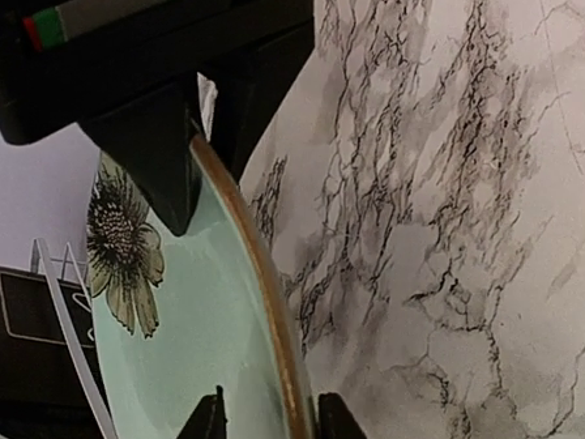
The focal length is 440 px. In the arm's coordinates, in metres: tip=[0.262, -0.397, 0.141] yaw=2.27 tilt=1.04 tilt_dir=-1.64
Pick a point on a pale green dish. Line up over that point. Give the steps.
Pale green dish: pixel (184, 325)
Going straight down, the gripper lands at: (496, 335)
Error right in the image ≈ -0.059 m
Error up in the image ≈ 0.015 m
Image right, in the arm's axes = (cos(yaw), sin(yaw)) = (cos(2.27), sin(2.27)) = (-0.644, 0.765)
Image up, in the arm's axes = (-sin(yaw), cos(yaw)) = (-0.765, -0.644)
Move = error right × image right + error up × image up = -0.059 × (-0.644, 0.765) + 0.015 × (-0.765, -0.644) = (0.027, -0.055) m
Target = tip + move = (0.262, -0.397) + (0.027, -0.055) = (0.289, -0.452) m
Distance to move = √(0.027² + (-0.055)²) = 0.061 m
Lined up to begin with (within 0.02 m)? 0.061 ≥ 0.02, so no
